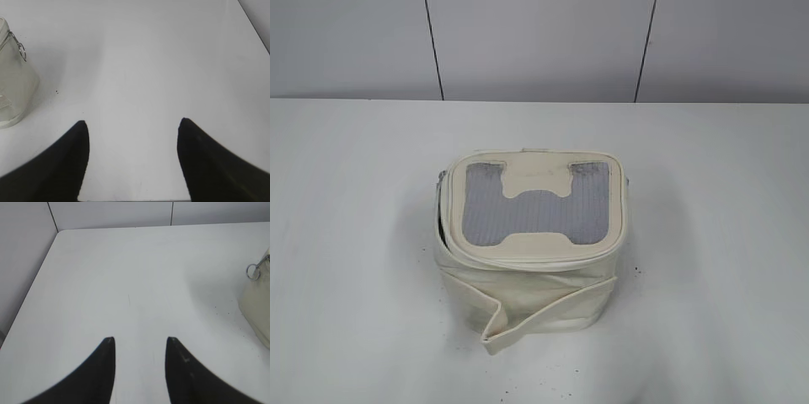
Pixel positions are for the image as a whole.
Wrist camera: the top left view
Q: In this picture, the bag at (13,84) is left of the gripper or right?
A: left
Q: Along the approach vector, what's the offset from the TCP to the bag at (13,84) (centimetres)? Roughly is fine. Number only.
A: 22
